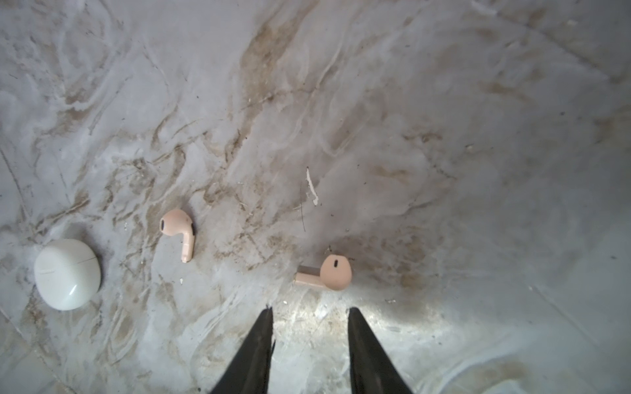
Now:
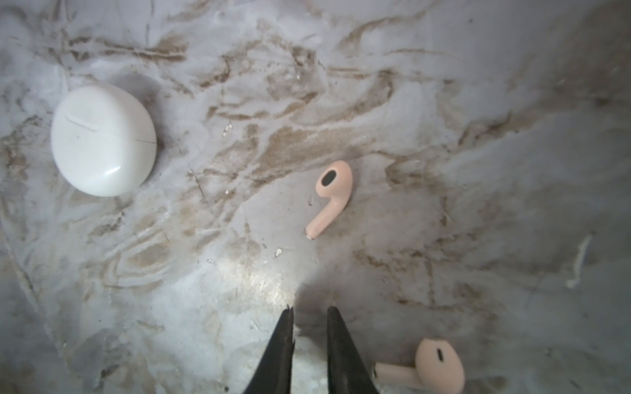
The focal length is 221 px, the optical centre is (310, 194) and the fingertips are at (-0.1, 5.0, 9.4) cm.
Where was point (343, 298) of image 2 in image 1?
[224, 287]
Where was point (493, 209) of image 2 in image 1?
[259, 186]
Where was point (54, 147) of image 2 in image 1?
[41, 293]
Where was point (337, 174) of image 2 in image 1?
[164, 219]
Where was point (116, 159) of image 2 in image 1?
[71, 280]
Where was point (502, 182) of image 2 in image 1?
[255, 168]
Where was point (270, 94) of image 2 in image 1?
[135, 192]
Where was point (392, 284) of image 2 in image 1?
[241, 261]
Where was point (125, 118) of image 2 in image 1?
[66, 254]
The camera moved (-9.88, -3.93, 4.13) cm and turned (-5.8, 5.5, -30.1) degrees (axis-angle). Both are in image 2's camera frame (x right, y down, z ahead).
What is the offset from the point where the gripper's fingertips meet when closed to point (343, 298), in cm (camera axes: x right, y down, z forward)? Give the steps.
Same point in image 1: (224, 287)
Lens distortion: small
Without the rotation = (224, 287) rotated by (5.8, -5.5, 30.1) degrees = (171, 205)
Parallax in x = 171 - 343 = -172 px
Pixels from centre = 171 - 310 = -139 px
Depth = (focal length * move right - pixels from centre * move ahead) / parallax = (221 * (-9.88) - (-139) * 4.13) / (-172) = (-2183.48 - (-574.07)) / (-172) = -1609.41 / (-172) = 9.4 cm
Right of the camera ~ 1.4 cm
Down from the camera ~ 4.1 cm
Offset = (right, down, depth) - fingertips = (1.4, 4.1, 9.4) - (-0.1, 5.0, 9.4) = (1.5, -0.9, 0.0) cm
Between the fingers? yes
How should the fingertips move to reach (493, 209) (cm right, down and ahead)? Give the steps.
Same point in image 1: (259, 186)
Lens distortion: small
Without the rotation = (259, 186) rotated by (5.8, -5.5, 30.1) degrees = (253, 133)
Parallax in x = 253 - 493 = -240 px
Pixels from centre = 253 - 310 = -57 px
Depth = (focal length * move right - pixels from centre * move ahead) / parallax = (221 * (-9.88) - (-57) * 4.13) / (-240) = (-2183.48 - (-235.41)) / (-240) = -1948.07 / (-240) = 8.1 cm
Right of the camera = (x - centre x) * depth / focal length = (493 - 310) * 8.1 / 221 = 6.7 cm
Down from the camera = (y - centre y) * depth / focal length = (209 - 194) * 8.1 / 221 = 0.5 cm
Offset = (right, down, depth) - fingertips = (6.7, 0.5, 8.1) - (-0.1, 5.0, 9.4) = (6.8, -4.5, -1.3) cm
Between the fingers? no
